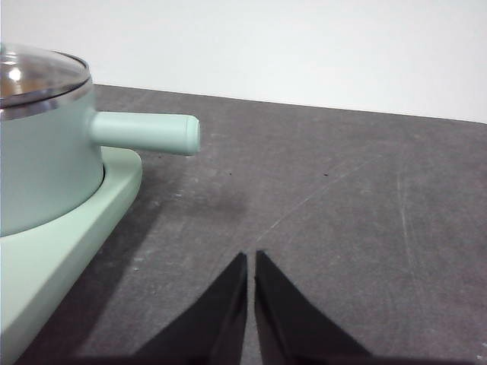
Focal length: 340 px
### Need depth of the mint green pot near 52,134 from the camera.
The mint green pot near 52,134 lies at roughly 23.0 cm from the camera.

